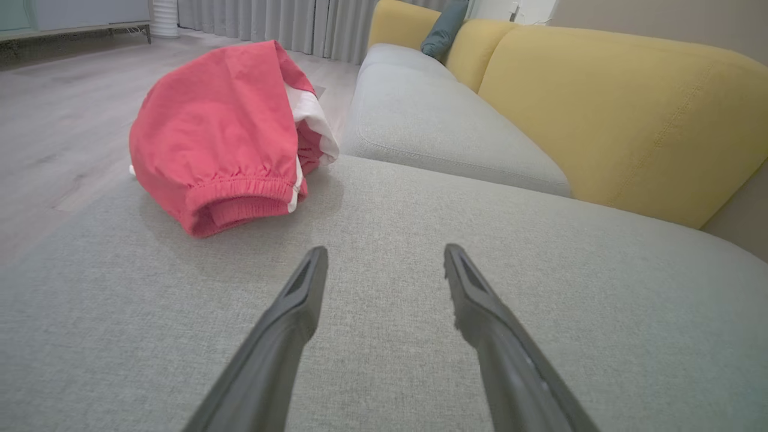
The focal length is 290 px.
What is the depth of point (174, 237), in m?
0.247
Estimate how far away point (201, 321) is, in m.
0.194
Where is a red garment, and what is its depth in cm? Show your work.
Location: (233, 137)
Opposite edges: (137, 178), (318, 103)
Span in the image = √((318 - 137)² + (178 - 103)²) = 196 px
Physical span ≈ 17.3 cm
Distance from the camera = focal length × physical span / span in the image = 290 × 17.3 / 196 = 25.6 cm
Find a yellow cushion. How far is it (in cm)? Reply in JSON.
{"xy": [641, 108], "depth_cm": 60.4}
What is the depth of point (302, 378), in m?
0.180
